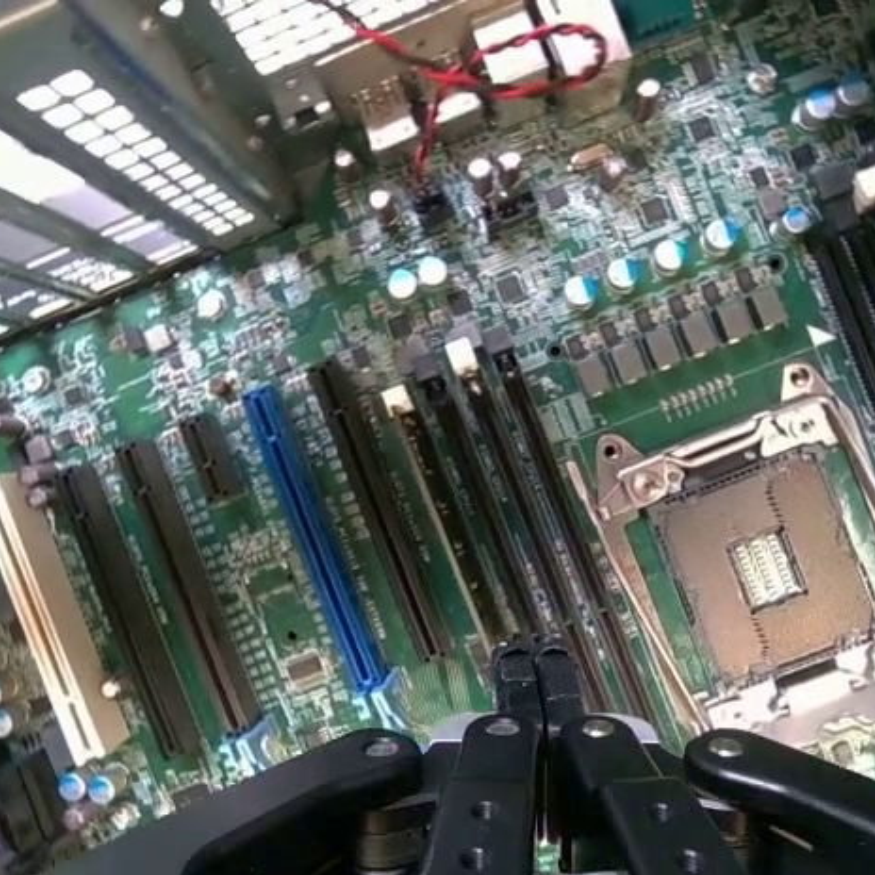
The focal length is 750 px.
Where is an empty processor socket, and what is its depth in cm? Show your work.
Pixel: (768, 566)
Edges: (730, 478), (806, 665)
Apparent size = sqrt((806 - 730)^2 + (665 - 478)^2) = 202 px
Real size: about 5.7 cm
Distance = focal length * real size / apparent size = 750 * 5.7 / 202 = 21.2 cm
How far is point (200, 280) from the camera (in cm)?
22.0
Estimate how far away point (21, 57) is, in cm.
11.5
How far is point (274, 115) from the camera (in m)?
0.195
